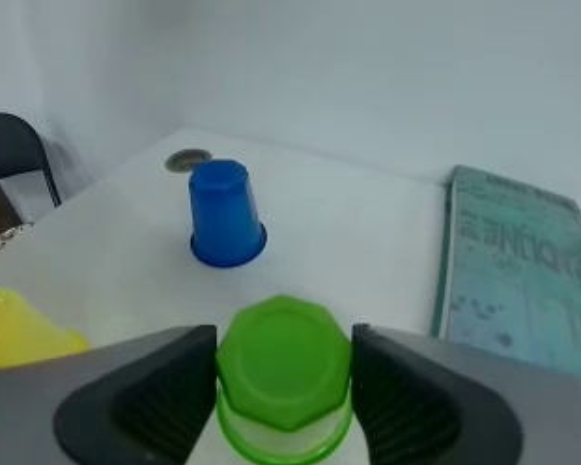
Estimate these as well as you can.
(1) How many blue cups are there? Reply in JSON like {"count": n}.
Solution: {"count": 1}
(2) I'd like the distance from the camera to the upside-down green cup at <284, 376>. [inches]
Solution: The picture puts the upside-down green cup at <284, 376> at a depth of 4.0 in.
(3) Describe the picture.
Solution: A gripper with dark fingers is around an upside-down green cup above a white table, with a blue cup, a yellow object at the left edge, a teal book-like item on the right and part of a black chair in the background.
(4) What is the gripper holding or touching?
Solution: The gripper has an upside-down green cup between its fingers.
